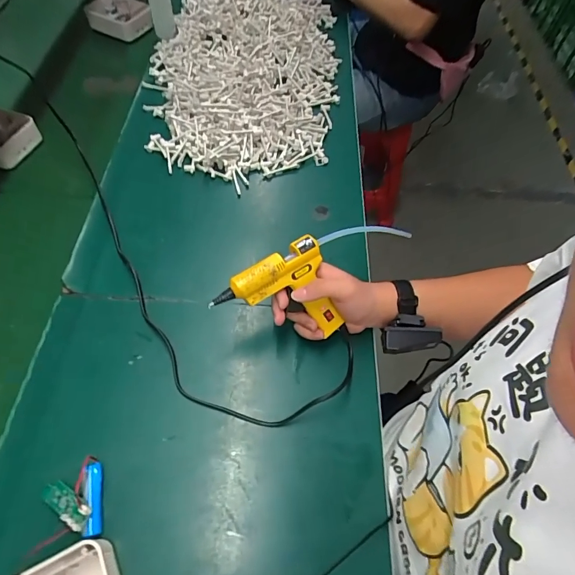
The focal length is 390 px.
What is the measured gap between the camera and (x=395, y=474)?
1.522 ft

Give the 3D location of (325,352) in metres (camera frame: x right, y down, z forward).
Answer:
(0.050, 0.085, 0.515)

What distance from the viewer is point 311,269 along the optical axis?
485 millimetres

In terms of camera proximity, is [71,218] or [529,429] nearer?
[529,429]

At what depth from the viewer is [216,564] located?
40.4 cm

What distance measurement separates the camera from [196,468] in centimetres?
45.0

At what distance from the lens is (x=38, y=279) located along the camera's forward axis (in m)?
0.650

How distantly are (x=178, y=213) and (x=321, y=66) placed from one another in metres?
0.485

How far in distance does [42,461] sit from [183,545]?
7.22 inches

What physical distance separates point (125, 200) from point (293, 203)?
275 mm

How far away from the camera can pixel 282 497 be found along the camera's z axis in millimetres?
439

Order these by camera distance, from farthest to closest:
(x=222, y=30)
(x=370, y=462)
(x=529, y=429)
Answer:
(x=222, y=30) → (x=370, y=462) → (x=529, y=429)

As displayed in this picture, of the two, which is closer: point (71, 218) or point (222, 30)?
point (71, 218)

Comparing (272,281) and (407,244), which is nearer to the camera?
(272,281)

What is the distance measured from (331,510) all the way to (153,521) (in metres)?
0.191

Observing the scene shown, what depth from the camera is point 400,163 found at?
138.0cm

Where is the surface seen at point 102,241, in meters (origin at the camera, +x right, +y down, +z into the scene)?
(-0.273, -0.068, 0.582)

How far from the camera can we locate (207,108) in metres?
0.737

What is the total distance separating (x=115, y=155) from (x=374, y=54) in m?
0.814

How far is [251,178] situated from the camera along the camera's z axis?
2.251ft

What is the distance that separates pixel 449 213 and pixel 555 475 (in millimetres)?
1627

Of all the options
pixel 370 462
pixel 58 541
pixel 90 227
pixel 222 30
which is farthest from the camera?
pixel 222 30

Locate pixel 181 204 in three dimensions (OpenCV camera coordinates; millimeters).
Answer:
(-176, -137, 653)
